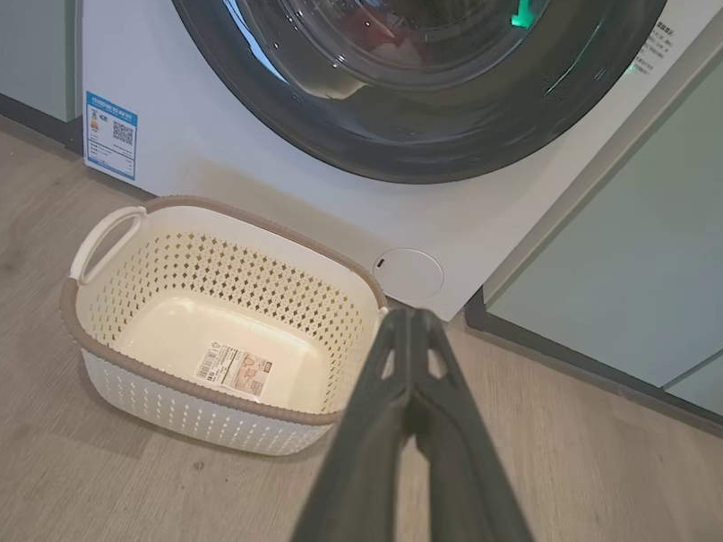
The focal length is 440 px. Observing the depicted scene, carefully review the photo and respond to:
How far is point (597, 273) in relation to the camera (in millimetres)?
626

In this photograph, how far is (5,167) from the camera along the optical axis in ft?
2.248

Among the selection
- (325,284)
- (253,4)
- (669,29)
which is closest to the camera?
(669,29)

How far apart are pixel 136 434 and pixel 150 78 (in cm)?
41.5

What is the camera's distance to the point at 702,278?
59.2cm

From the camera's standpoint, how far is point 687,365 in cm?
72.9

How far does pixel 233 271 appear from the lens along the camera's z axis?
60.9 cm

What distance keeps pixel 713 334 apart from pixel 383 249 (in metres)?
0.578

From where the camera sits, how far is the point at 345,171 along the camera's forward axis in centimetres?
55.1

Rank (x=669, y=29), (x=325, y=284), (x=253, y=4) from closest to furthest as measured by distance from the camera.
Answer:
1. (x=669, y=29)
2. (x=253, y=4)
3. (x=325, y=284)

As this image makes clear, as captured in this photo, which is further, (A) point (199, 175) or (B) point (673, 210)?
(A) point (199, 175)

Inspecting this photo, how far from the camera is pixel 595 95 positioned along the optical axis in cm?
41.8

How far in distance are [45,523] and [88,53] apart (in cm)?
51.5

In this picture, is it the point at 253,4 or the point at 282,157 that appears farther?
the point at 282,157

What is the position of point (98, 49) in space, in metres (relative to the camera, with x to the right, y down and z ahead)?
(-0.314, -0.265, 0.561)

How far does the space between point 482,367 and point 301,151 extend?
46.2 cm

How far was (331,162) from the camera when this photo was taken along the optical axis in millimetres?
546

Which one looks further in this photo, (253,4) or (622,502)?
(622,502)

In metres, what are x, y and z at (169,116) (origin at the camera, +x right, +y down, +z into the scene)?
(-0.244, -0.199, 0.599)

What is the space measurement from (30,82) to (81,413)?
0.436m

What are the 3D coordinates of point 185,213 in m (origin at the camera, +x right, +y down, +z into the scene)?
(-0.205, -0.068, 0.551)

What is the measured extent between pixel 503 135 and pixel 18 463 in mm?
582

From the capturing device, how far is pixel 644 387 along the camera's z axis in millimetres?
810
